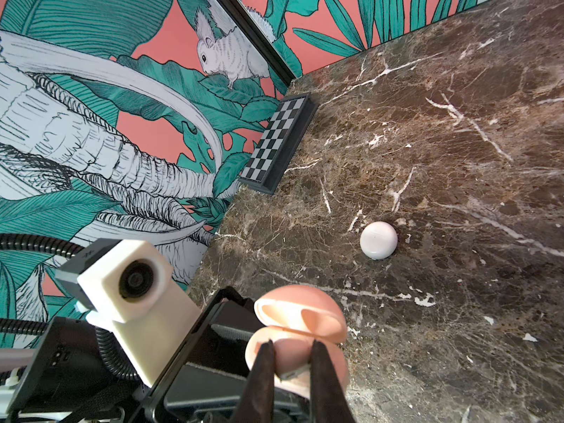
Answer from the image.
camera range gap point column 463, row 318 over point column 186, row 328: 6.3 centimetres
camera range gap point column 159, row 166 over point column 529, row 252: 40.3 centimetres
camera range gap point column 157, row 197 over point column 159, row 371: 47.9 centimetres
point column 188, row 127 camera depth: 65.3 centimetres
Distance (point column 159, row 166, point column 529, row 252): 70.0 centimetres
